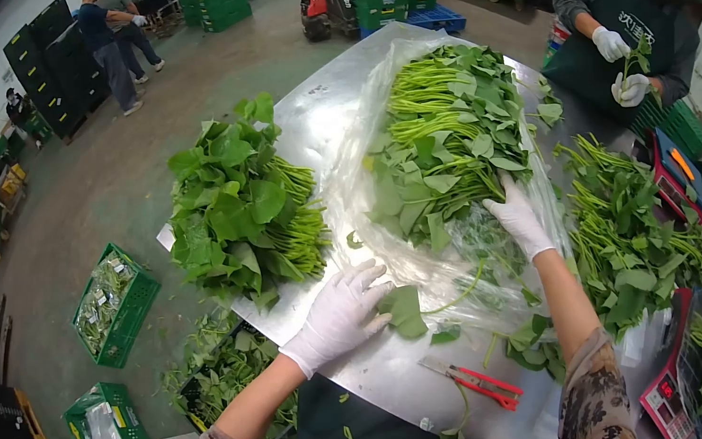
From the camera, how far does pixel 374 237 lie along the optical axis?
0.49 meters

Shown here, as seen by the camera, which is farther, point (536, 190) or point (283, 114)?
point (283, 114)

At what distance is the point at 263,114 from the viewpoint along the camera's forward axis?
0.51 metres

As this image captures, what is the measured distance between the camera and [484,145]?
429 mm

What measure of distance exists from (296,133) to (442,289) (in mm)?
477

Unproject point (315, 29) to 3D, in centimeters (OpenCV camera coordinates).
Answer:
(-32.7, -159.3, 205.0)

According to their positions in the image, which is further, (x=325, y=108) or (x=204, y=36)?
(x=204, y=36)

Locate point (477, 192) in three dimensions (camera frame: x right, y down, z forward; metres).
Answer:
(0.230, -0.051, 0.493)

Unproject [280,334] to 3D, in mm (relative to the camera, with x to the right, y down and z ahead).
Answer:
(-117, 184, 435)

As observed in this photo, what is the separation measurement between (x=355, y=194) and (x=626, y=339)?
637 mm

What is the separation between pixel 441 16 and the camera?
1.96 metres

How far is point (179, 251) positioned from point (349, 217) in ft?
0.96

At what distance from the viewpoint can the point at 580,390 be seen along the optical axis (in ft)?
0.68

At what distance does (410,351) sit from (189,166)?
17.01 inches

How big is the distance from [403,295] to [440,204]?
168 millimetres

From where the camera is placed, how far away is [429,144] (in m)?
0.45

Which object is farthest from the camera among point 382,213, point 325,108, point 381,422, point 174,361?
point 174,361

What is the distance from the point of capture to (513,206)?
1.340ft

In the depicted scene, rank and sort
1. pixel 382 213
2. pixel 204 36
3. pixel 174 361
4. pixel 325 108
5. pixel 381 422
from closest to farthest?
pixel 381 422 < pixel 382 213 < pixel 325 108 < pixel 174 361 < pixel 204 36

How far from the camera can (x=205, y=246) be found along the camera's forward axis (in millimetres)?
378

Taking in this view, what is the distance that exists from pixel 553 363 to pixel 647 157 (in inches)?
35.13

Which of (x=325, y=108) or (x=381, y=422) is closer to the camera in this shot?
(x=381, y=422)

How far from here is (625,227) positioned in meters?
0.41
